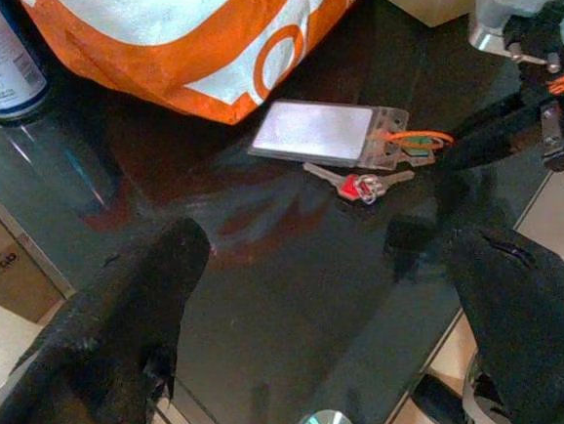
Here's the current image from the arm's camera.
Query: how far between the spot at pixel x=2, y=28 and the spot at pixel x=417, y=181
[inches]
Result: 12.2
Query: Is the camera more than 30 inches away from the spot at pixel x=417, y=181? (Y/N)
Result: N.
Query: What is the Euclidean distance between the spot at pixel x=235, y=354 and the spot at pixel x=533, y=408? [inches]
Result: 7.3
